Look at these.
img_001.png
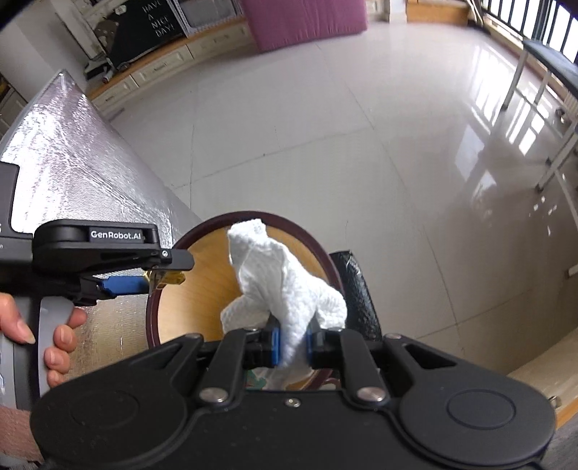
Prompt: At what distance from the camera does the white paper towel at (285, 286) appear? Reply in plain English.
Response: Seen from the camera, the white paper towel at (285, 286) lies at a depth of 113 mm.

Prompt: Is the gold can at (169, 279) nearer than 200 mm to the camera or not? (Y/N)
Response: N

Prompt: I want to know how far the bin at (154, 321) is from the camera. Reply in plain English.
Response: The depth at the bin at (154, 321) is 309 mm.

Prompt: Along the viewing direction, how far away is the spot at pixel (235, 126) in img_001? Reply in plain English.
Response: The distance between the lens and the spot at pixel (235, 126) in img_001 is 1141 mm.

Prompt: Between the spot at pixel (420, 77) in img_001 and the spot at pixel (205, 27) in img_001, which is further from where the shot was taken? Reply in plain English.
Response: Comparing the spot at pixel (420, 77) in img_001 and the spot at pixel (205, 27) in img_001, the more distant object is the spot at pixel (205, 27) in img_001.

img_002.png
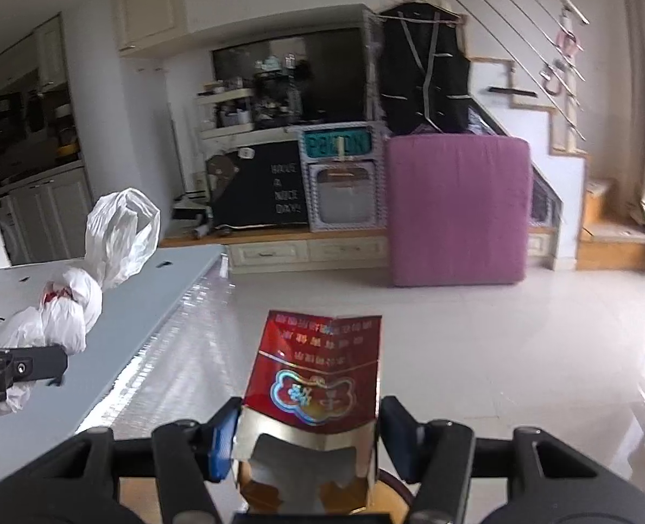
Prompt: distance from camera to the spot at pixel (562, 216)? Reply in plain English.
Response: Looking through the camera, the spot at pixel (562, 216) is about 1976 mm away.

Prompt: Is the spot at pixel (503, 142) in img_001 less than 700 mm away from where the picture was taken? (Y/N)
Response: N

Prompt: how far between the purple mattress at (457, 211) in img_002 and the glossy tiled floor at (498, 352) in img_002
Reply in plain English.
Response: The distance separating the purple mattress at (457, 211) in img_002 and the glossy tiled floor at (498, 352) in img_002 is roughly 707 mm.

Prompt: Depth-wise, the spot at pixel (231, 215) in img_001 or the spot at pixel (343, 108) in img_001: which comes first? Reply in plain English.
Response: Of the spot at pixel (231, 215) in img_001 and the spot at pixel (343, 108) in img_001, the one in front from the camera's view is the spot at pixel (231, 215) in img_001.

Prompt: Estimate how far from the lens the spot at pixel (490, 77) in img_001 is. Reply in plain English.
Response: The depth of the spot at pixel (490, 77) in img_001 is 1018 mm.

